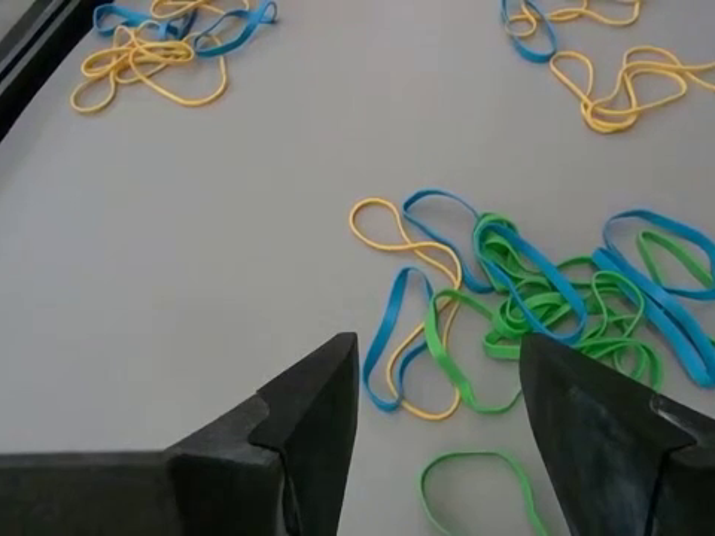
(1) Is pixel [157, 294] at a shallower depth than pixel [49, 496]?
Solution: no
(2) How far away does pixel [43, 445] sit from the point where this was shot?
Solution: About 23.5 centimeters from the camera.
(3) What's the distance to pixel [446, 439] from the camera position?
Solution: The camera is 21.6 centimeters from pixel [446, 439].
(4) depth from camera for pixel [26, 268]
Solution: Roughly 28.8 centimeters.
(5) Work out how far pixel [197, 250] is from the camera's viewpoint.
Solution: 28.3 centimeters.
(6) Need depth of pixel [466, 256] from the camera.
Solution: It's about 26.3 centimeters away.
